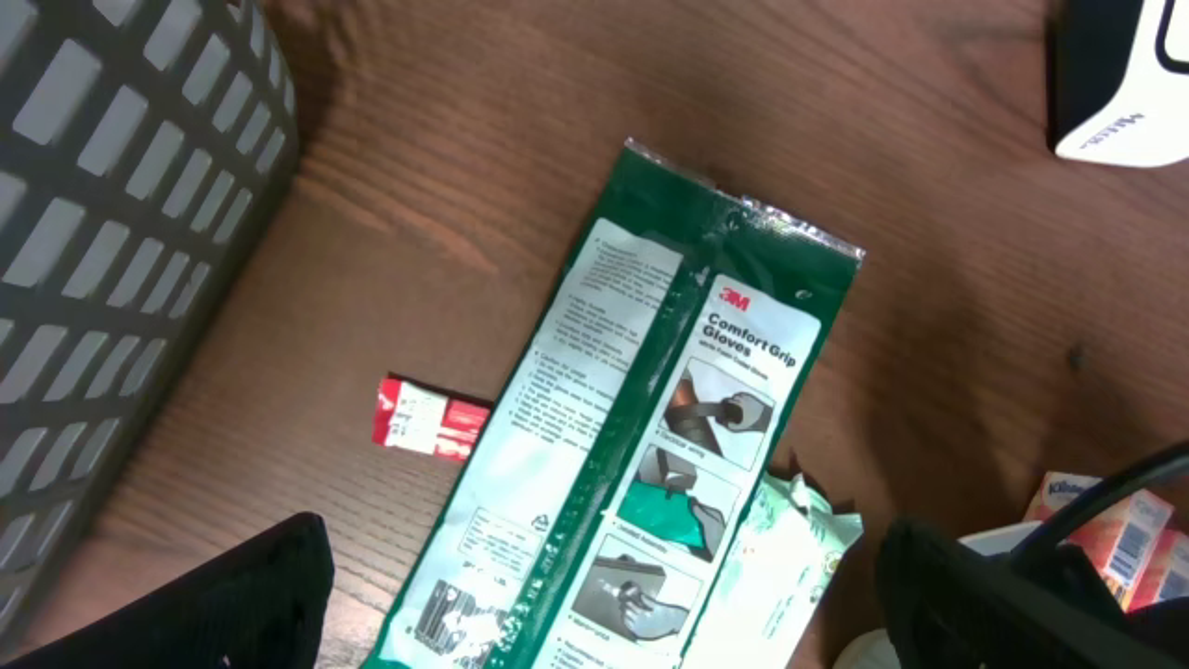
- I'd like the real length of the small red packet near <431, 420>, please. I need it in cm. Number only.
= 5.3
- How far apart, point to point, are the small red packet near <431, 420> and the green glove package near <563, 578>, in cm? Number only.
= 10.0
- How much jaw opening does the small red packet near <431, 420> require, in cm? Number only.
= 3.2
